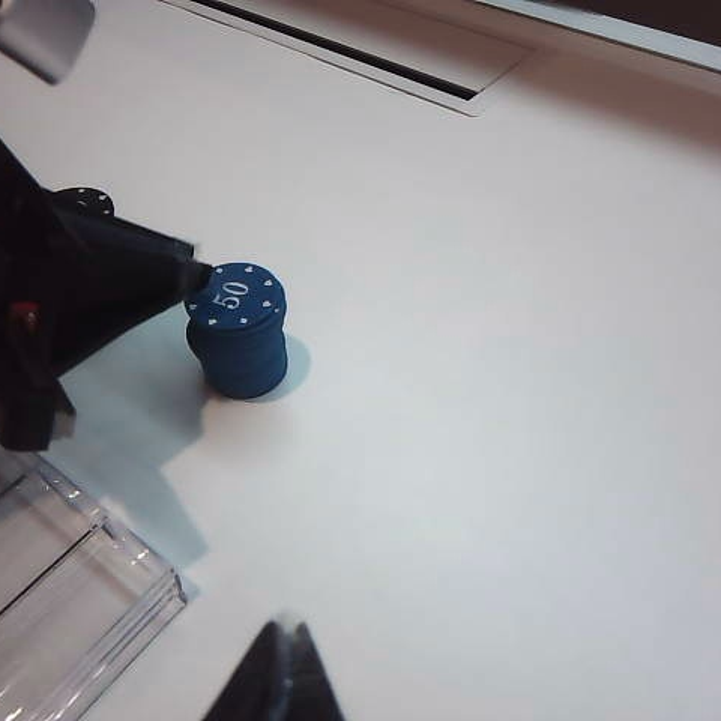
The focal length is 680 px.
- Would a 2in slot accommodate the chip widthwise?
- yes
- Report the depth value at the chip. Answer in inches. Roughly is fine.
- 11in
